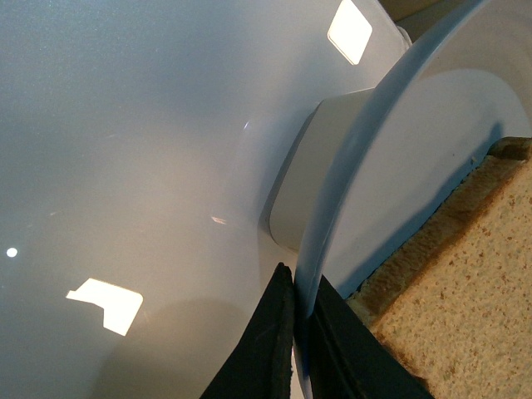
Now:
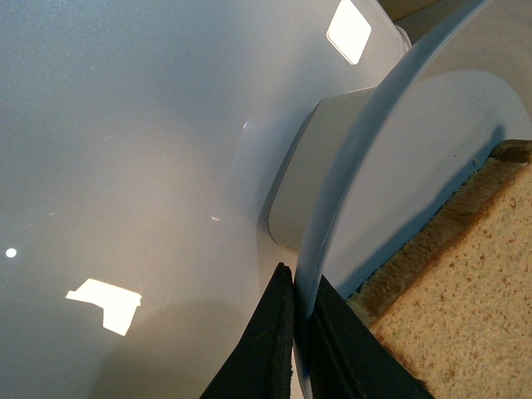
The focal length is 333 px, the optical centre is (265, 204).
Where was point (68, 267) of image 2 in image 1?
[69, 267]
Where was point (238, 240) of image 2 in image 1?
[239, 240]
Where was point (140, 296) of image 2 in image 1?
[141, 296]
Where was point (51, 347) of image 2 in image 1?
[51, 347]
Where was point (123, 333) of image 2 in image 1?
[123, 333]
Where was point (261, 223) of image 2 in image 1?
[262, 223]
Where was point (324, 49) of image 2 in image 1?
[325, 49]
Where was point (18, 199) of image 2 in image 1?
[19, 200]
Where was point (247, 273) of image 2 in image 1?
[247, 273]
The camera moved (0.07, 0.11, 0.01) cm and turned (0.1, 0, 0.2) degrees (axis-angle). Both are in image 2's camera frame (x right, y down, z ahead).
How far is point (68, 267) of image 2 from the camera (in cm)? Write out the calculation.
Same point in image 1: (69, 267)
Lens distortion: small
With the camera's turn undone = (69, 267) rotated by (-0.1, 0, -0.2) degrees = (69, 268)
Shift in x = 69 - 68 = 1 px, too small to triangulate
Depth ≈ 33.4 cm
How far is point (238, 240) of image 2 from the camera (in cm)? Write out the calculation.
Same point in image 1: (239, 240)
Lens distortion: small
With the camera's turn undone = (239, 240) rotated by (-0.1, 0, -0.2) degrees = (239, 241)
Shift in x = 239 - 238 = 1 px, too small to triangulate
Depth ≈ 44.0 cm
